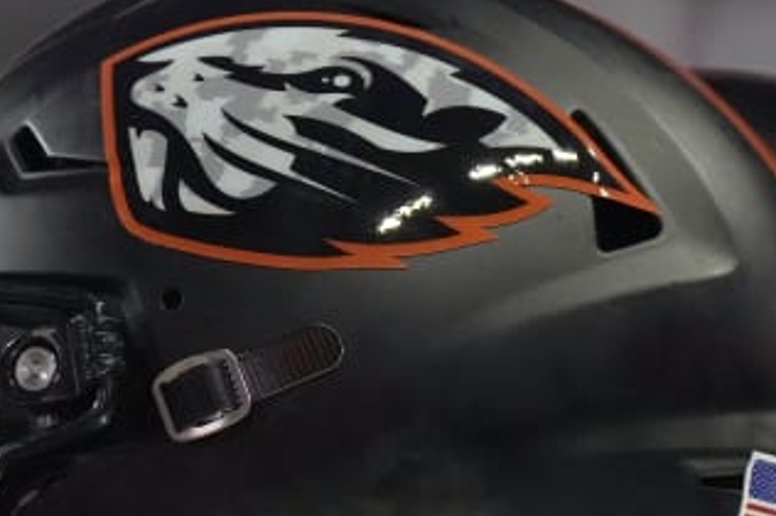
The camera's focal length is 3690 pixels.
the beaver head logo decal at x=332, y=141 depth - 0.97m
